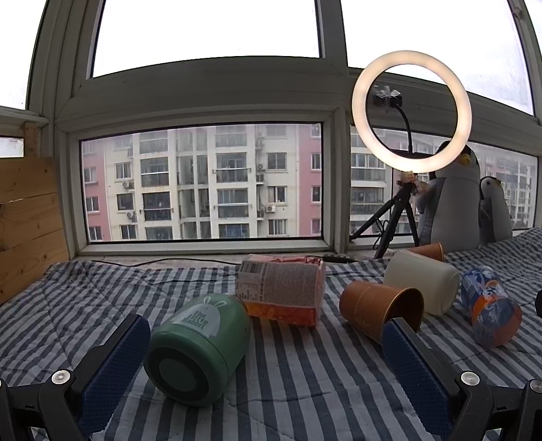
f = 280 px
- Measure the straight-line distance from the spot at pixel (451, 46) to the spot at pixel (197, 352). Use centimetres. A rough figure will do. Just the number.
= 99
- Measure the straight-line distance from the spot at pixel (402, 414) to the spot at pixel (356, 95). Use centimetres. A rough figure will do. Just the number.
= 56
- Measure the straight-line distance from the spot at pixel (437, 147) to the spot at pixel (44, 299). Use centimetres. A rough figure will do. Just the number.
= 92
- Is it the spot at pixel (356, 95) or the spot at pixel (451, 46) that's closer to the camera?
= spot at pixel (356, 95)
- From this vantage point, how far off is the spot at pixel (437, 147)? Use centimetres. A rough figure will do. Just the number.
= 63
- camera to the spot at pixel (44, 299) distance pls
Use centimetres. A rough figure will do. Just the number.
= 35
- Depth estimate for the spot at pixel (450, 352), please. Use centimetres. A rough figure will do. Just the number.
= 24
- Please report the distance between the lens and the spot at pixel (402, 414). Use centimetres. A rough figure will do. Just the number.
= 17
